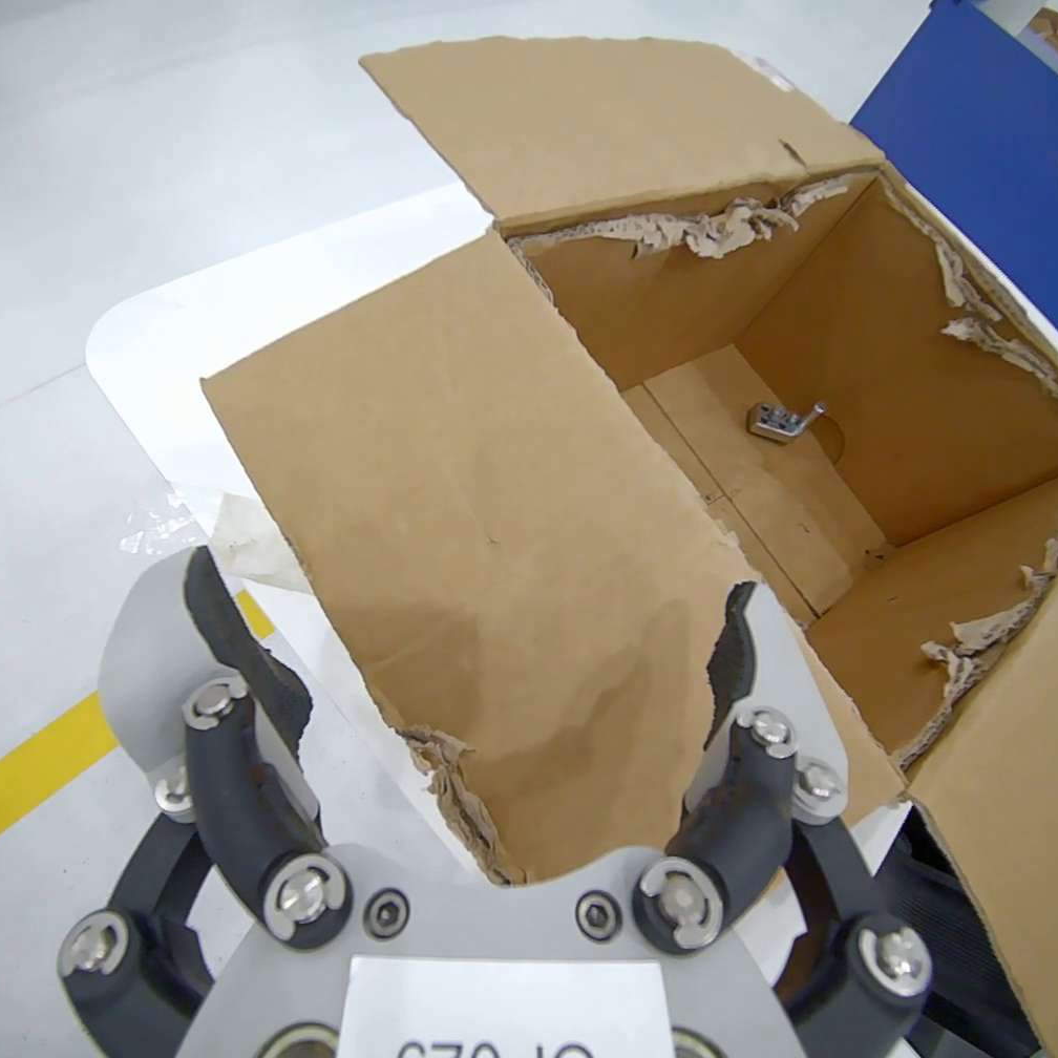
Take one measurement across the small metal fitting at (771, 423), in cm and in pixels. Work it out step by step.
True size ≈ 5.4 cm
Opposite edges: (746, 423), (813, 423)
Size in the image = 813 − 746 = 67 px
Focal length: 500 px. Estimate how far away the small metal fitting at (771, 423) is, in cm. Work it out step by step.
Distance from the camera = focal length × true size ÷ size in the image = 500 × 5.4 ÷ 67 = 40.3 cm
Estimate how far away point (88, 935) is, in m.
0.062
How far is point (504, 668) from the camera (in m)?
0.144
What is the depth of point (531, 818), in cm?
13.5
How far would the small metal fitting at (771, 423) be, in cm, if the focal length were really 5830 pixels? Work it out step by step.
Distance from the camera = focal length × true size ÷ size in the image = 5830 × 5.4 ÷ 67 = 469.9 cm
